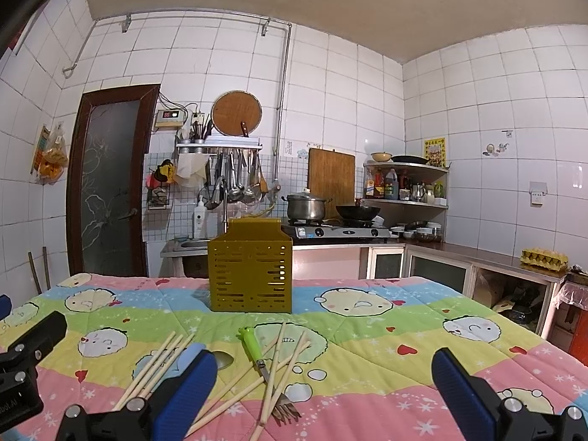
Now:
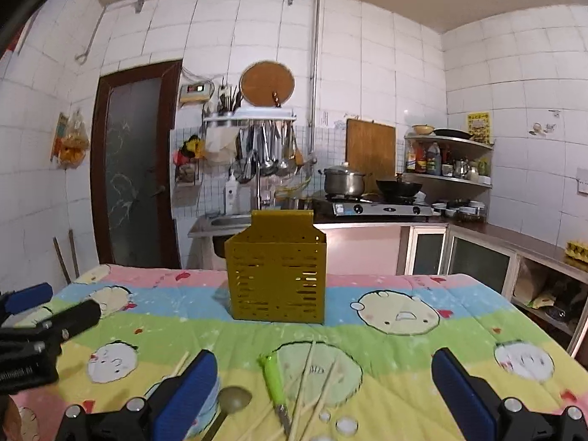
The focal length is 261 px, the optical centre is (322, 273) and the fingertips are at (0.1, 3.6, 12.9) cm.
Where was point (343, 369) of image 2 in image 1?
[311, 339]
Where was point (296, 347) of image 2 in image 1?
[269, 326]
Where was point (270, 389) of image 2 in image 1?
[249, 352]
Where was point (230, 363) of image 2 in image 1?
[212, 338]
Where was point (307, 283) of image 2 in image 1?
[277, 276]
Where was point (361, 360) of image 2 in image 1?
[325, 334]
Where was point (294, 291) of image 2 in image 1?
[266, 283]
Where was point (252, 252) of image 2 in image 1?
[230, 249]
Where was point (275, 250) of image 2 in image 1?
[251, 247]
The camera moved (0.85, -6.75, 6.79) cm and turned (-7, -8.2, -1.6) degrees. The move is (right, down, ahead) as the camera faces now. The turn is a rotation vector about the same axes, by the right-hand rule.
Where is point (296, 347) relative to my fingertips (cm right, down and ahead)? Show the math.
In image 1: (269, 326)
Lens distortion: small
Without the rotation = (269, 326) rotated by (7, 8.2, 1.6) degrees = (307, 292)
Parallax in y = 292 - 347 = -55 px
Pixels from centre = 292 - 273 = 19 px
Depth = (focal length × move down - pixels from centre × move ahead) / parallax = (261 × (-6.75) - 19 × 6.79) / (-55) = (-1761.75 - 129.01) / (-55) = -1890.76 / (-55) = 34.4 cm
Right of the camera ≈ -3.5 cm
Down from the camera ≈ 10.0 cm
Offset = (right, down, depth) - fingertips = (-3.5, 10.0, 34.4) - (0.1, 3.6, 12.9) = (-3.6, 6.4, 21.5) cm
Between the fingers? no
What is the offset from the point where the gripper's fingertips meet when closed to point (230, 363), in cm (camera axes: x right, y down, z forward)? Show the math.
In image 1: (212, 338)
Lens distortion: small
Without the rotation = (212, 338) rotated by (7, 8.2, 1.6) degrees = (254, 300)
Parallax in y = 300 - 363 = -63 px
Pixels from centre = 300 - 273 = 27 px
Depth = (focal length × move down - pixels from centre × move ahead) / parallax = (261 × (-6.75) - 27 × 6.79) / (-63) = (-1761.75 - 183.33) / (-63) = -1945.08 / (-63) = 30.9 cm
Right of the camera ≈ -12.0 cm
Down from the camera ≈ 11.6 cm
Offset = (right, down, depth) - fingertips = (-12.0, 11.6, 30.9) - (0.1, 3.6, 12.9) = (-12.1, 8.0, 18.0) cm
Between the fingers? no
